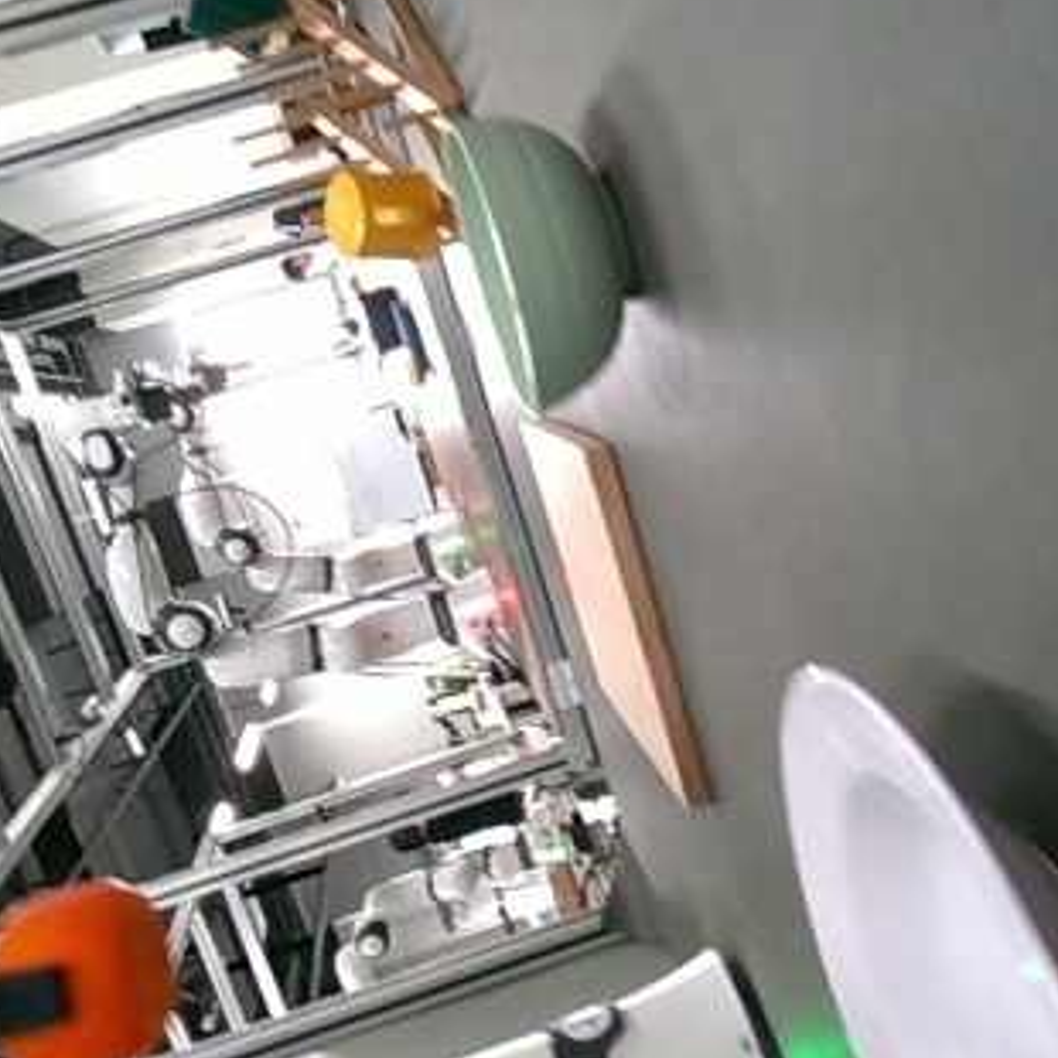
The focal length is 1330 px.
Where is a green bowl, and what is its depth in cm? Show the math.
Pixel: (540, 226)
Endpoints: (504, 122), (591, 373)
Size in pixels = √((591 - 504)² + (373 - 122)²) = 266 px
Real size ≈ 10.9 cm
Depth = focal length · real size / size in pixels = 1330 · 10.9 / 266 = 54.5 cm
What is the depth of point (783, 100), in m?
0.34
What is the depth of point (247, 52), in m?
1.11
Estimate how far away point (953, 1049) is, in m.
0.40
